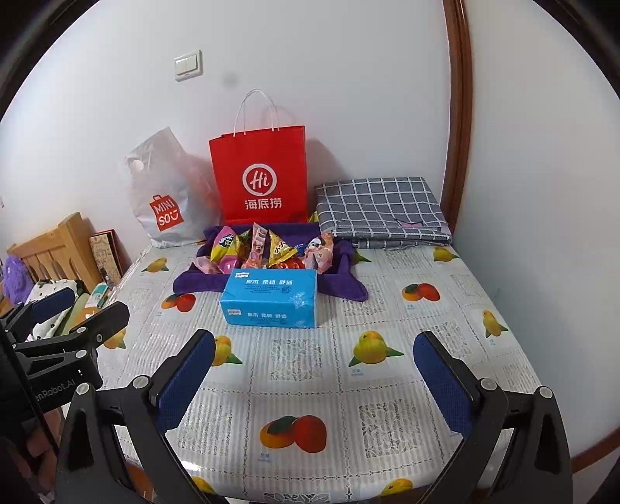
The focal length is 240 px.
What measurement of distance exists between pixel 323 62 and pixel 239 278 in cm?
59.6

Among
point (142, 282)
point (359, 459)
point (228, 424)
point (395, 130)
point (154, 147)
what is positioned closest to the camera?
point (359, 459)

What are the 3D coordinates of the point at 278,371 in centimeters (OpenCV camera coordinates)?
(-5.2, 15.5, 31.6)

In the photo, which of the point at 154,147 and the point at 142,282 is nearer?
the point at 154,147

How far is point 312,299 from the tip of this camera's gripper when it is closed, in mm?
233

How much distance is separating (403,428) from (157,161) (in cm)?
68.8

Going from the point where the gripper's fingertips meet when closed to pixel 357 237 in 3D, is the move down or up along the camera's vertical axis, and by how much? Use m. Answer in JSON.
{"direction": "up", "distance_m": 0.097}

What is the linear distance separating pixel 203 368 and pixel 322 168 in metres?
0.657

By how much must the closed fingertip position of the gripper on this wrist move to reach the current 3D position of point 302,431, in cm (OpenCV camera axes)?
(-1.7, 17.2, 11.6)

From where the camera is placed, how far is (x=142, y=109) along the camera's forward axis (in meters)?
0.481

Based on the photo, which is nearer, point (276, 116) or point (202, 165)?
point (276, 116)

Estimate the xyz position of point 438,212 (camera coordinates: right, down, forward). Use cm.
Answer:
(35.1, -14.7, 60.4)

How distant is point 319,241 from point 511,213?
1.645 ft

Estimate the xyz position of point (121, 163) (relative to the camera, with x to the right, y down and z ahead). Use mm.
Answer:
(-677, -351, 571)

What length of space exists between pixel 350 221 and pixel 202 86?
0.578 m

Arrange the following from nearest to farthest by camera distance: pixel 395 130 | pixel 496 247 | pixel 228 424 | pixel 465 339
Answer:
pixel 228 424 < pixel 465 339 < pixel 496 247 < pixel 395 130

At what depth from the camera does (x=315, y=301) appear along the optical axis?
1.206 ft

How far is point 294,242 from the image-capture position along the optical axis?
22.82 inches

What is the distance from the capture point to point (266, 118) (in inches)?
22.20

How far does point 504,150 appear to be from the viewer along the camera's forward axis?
41.8cm

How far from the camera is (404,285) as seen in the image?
45.6 cm

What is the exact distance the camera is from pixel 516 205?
42.4 cm

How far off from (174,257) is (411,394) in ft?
2.015

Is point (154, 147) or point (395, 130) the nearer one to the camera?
point (154, 147)

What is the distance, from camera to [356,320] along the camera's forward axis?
0.395 metres

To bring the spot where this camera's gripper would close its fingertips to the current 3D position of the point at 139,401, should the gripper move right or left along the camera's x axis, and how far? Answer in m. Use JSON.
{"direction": "left", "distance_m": 0.060}

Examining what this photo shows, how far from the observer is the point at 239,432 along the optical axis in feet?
0.784
